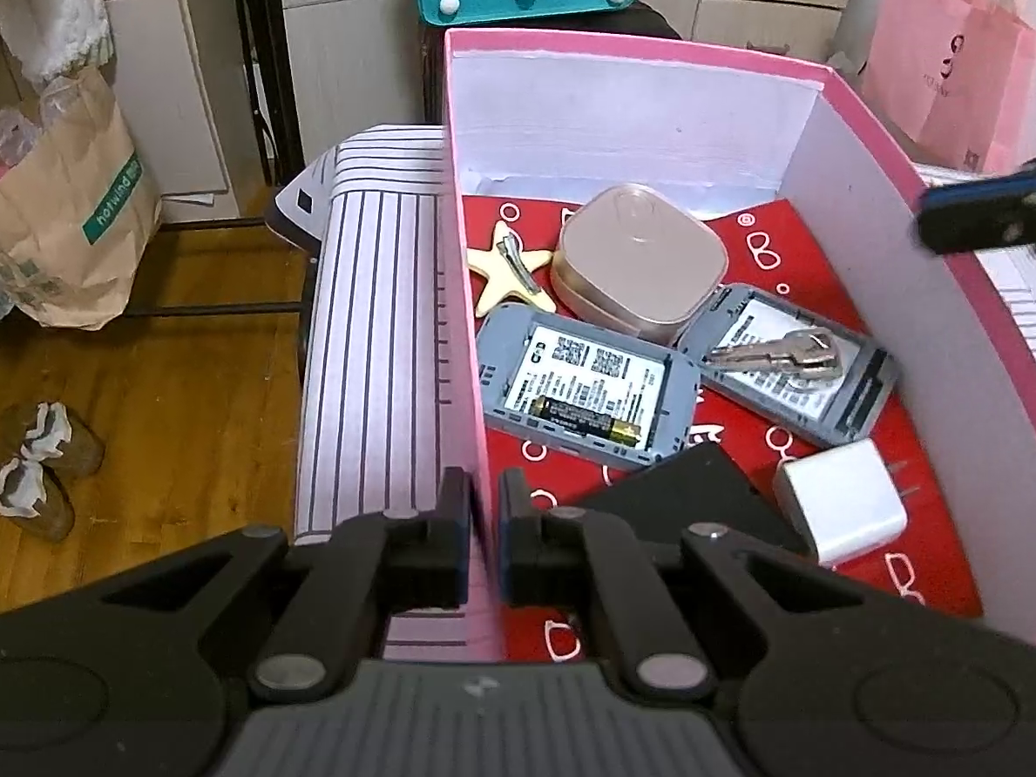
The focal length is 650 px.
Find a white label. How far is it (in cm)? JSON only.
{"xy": [563, 366], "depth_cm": 27.8}
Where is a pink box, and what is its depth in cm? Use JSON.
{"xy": [548, 114], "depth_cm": 31.1}
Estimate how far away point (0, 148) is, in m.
0.77
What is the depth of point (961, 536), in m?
0.21
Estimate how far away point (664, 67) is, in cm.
29.3
